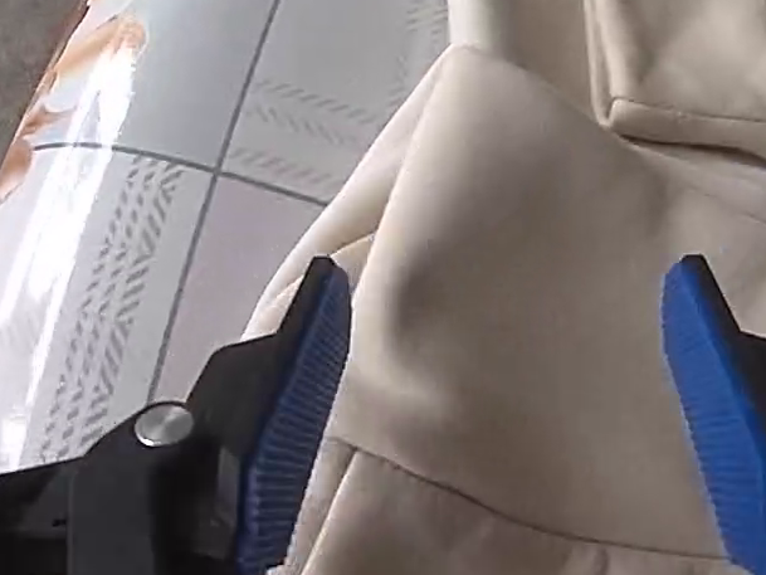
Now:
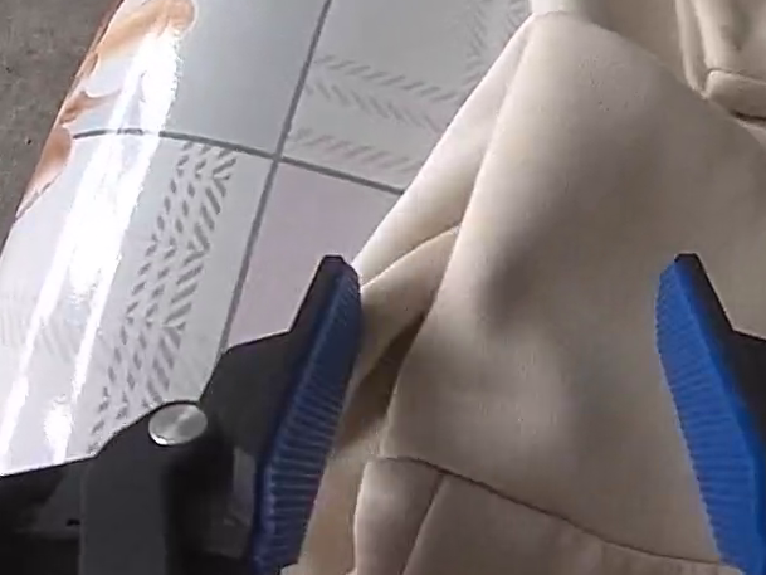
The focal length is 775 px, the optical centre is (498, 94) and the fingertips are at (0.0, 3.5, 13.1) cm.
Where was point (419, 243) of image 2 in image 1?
[337, 250]
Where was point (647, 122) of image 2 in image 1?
[547, 148]
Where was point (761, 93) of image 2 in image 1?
[662, 121]
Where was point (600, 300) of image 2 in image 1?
[501, 305]
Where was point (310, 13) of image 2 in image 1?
[250, 39]
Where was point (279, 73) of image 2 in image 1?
[222, 94]
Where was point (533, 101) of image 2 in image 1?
[443, 127]
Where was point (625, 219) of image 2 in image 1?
[527, 235]
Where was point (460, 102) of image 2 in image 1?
[382, 125]
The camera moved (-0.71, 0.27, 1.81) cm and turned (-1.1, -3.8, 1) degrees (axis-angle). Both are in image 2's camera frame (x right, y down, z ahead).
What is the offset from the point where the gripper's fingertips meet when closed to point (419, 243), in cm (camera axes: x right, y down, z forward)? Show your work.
In image 1: (337, 250)
Lens distortion: too large to triangulate
Depth ≈ 13.8 cm
Right of the camera = (x - centre x) × depth / focal length = (419 - 498) × 13.8 / 775 = -1.4 cm
Down from the camera = (y - centre y) × depth / focal length = (243 - 94) × 13.8 / 775 = 2.7 cm
Offset = (right, down, depth) - fingertips = (-1.4, 2.7, 13.8) - (0.0, 3.5, 13.1) = (-1.4, -0.8, 0.7) cm
Would closing now pinch that exact spot? maybe
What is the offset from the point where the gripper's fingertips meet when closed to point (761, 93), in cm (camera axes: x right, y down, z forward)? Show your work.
In image 1: (662, 121)
Lens distortion: too large to triangulate
Depth ≈ 18.3 cm
Right of the camera ≈ 6.5 cm
Down from the camera ≈ 0.0 cm
Offset = (right, down, depth) - fingertips = (6.5, 0.0, 18.3) - (0.0, 3.5, 13.1) = (6.5, -3.5, 5.2) cm
Would closing now pinch that exact spot? no
